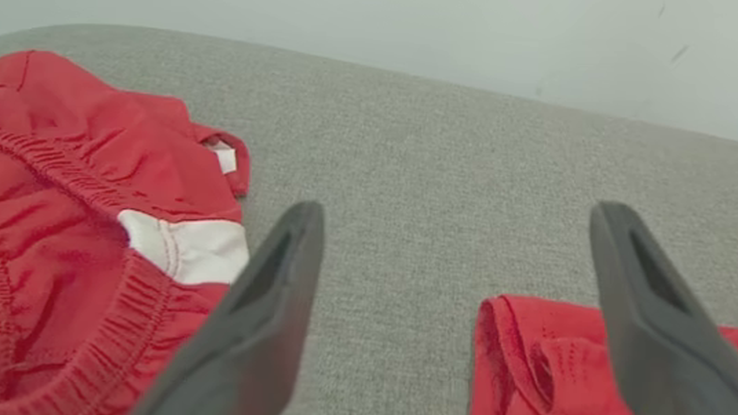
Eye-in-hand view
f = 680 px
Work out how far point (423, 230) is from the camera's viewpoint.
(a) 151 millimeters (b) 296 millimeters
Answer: b
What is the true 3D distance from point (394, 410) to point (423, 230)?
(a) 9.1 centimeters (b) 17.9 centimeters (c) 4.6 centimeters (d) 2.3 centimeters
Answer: a
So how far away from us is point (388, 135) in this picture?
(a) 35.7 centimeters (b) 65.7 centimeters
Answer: a
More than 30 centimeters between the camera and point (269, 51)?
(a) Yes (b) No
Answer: a
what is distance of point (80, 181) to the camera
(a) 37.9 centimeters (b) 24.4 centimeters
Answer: b
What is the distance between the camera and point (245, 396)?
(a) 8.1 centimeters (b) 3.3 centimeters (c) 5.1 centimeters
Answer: a
